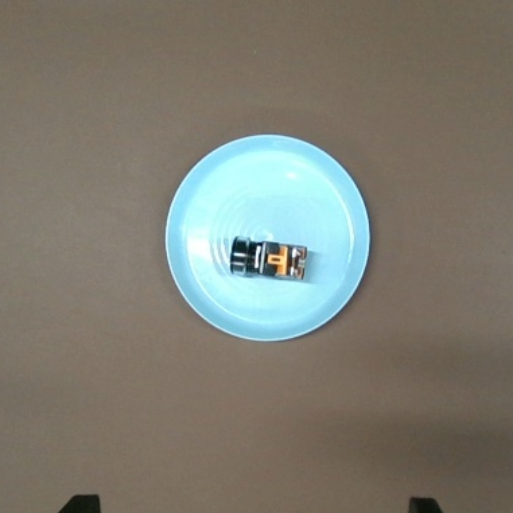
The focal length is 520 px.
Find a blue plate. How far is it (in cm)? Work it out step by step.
Position in the image: (265, 187)
Opposite edges: (267, 135), (267, 339)
Size in the image = 339 - 135 = 204 px
True size ≈ 18.5 cm
Distance = focal length × true size / size in the image = 520 × 18.5 / 204 = 47.2 cm
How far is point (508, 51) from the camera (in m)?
0.469
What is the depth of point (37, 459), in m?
0.515
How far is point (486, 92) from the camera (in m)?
0.472
